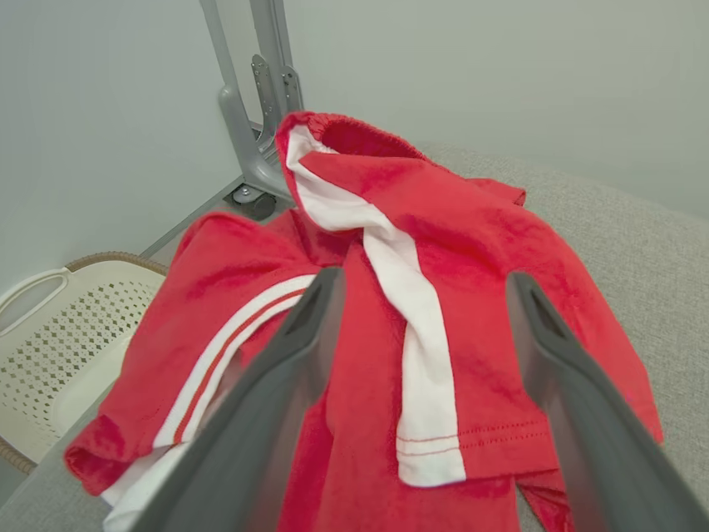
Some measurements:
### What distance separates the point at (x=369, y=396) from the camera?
Roughly 164 millimeters.

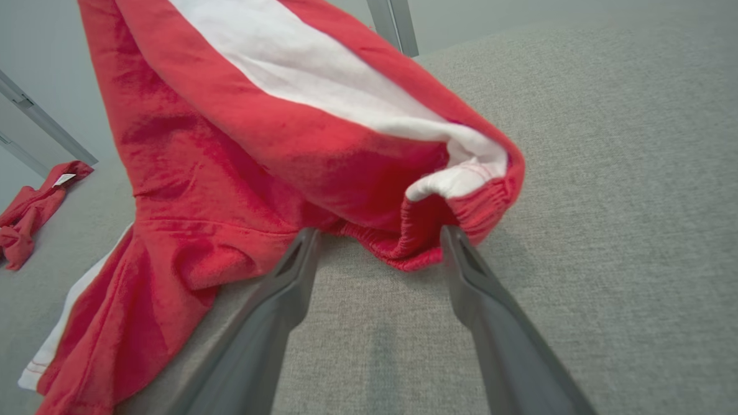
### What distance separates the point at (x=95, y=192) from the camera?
Roughly 404 millimeters.

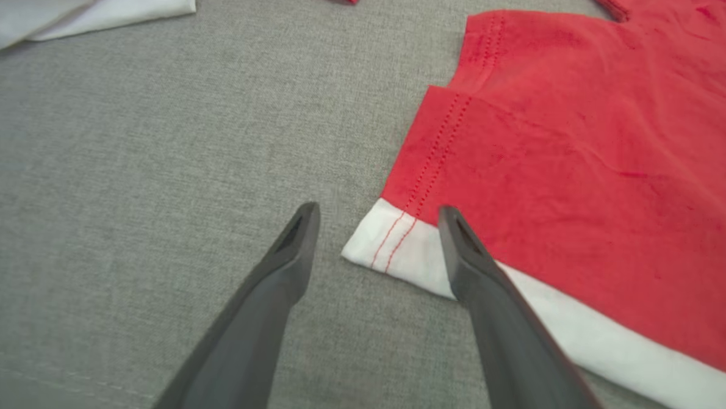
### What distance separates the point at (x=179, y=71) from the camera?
Roughly 143 millimeters.

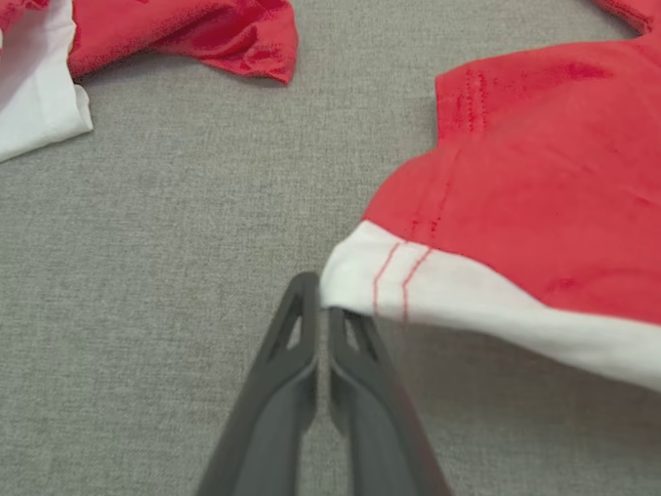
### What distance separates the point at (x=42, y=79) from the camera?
Roughly 209 millimeters.

